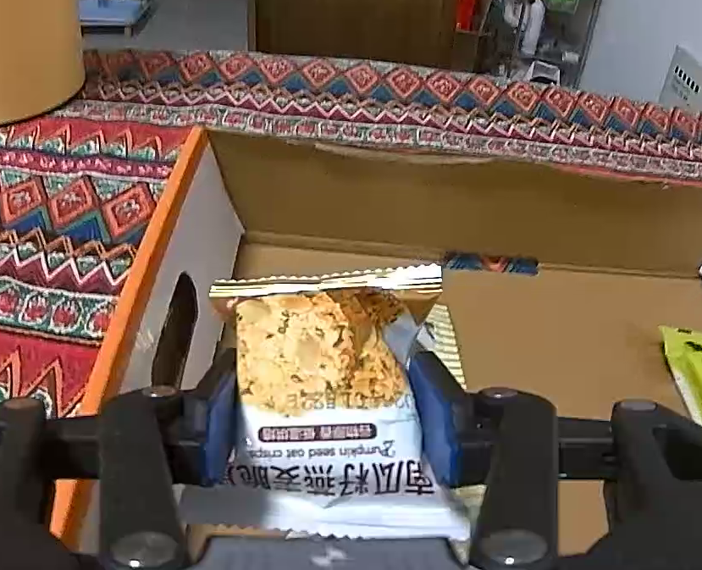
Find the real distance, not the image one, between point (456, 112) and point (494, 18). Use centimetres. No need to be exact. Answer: 157 cm
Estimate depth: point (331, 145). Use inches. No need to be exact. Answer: 12 in
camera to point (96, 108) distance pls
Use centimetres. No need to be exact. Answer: 44 cm
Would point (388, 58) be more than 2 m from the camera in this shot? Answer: No
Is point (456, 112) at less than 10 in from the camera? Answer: No
